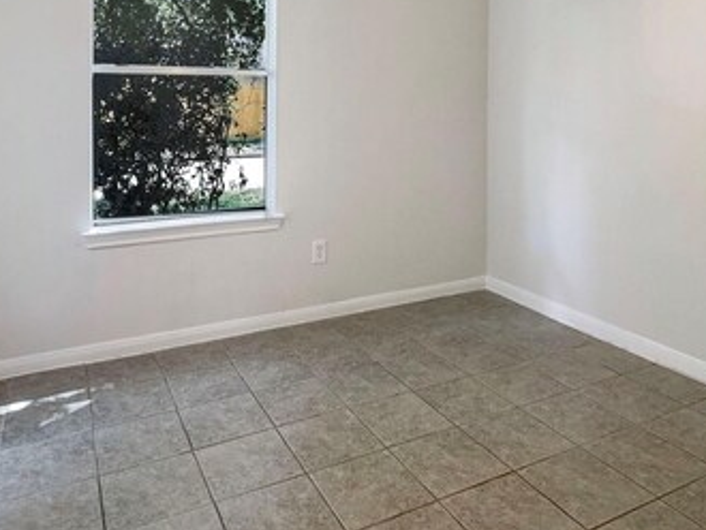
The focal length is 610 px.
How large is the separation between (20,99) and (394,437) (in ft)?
7.31

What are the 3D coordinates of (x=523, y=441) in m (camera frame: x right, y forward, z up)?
(0.65, 2.36, -0.66)

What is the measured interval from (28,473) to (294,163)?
1953 mm

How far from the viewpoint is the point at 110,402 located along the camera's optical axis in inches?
106

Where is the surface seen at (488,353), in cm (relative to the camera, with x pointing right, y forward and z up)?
(70, 316, -44)

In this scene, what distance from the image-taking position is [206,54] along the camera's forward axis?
10.4 ft

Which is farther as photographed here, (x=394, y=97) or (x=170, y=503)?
(x=394, y=97)

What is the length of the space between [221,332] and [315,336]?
1.69 ft

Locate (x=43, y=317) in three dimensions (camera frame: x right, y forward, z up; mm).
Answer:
(-1483, 2972, -238)

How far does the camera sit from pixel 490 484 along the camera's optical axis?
2.11 meters

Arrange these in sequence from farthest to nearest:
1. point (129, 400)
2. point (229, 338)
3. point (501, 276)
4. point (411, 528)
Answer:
point (501, 276), point (229, 338), point (129, 400), point (411, 528)

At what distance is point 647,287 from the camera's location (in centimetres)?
308

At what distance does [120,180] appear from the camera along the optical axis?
3.11 metres

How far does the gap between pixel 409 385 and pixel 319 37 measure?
1.97 metres

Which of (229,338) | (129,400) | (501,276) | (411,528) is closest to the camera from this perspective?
(411,528)

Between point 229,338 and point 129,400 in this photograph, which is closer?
point 129,400

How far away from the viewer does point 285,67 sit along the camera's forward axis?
129 inches

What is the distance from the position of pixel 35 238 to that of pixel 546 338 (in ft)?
8.71

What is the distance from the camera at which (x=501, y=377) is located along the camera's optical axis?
2.90m

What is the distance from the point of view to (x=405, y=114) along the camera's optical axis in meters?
3.71

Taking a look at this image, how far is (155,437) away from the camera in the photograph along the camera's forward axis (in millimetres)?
2427

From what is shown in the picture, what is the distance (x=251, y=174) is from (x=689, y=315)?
2.36 m

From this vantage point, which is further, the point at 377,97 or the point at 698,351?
the point at 377,97
